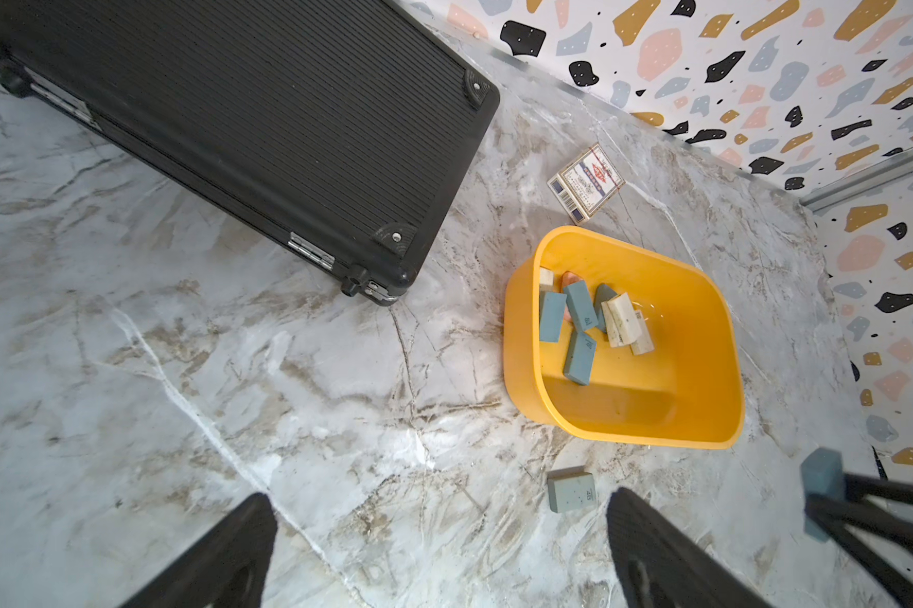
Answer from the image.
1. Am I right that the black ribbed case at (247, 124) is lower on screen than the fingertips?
No.
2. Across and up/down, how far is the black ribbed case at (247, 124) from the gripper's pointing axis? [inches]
Move the gripper 4.8 inches to the left and 3.5 inches up.
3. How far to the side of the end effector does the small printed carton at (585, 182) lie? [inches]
Probably 6.3 inches to the right.
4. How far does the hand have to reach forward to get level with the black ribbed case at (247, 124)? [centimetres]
Around 18.1 centimetres forward.
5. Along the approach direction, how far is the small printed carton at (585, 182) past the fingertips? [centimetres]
The small printed carton at (585, 182): 34.2 centimetres.
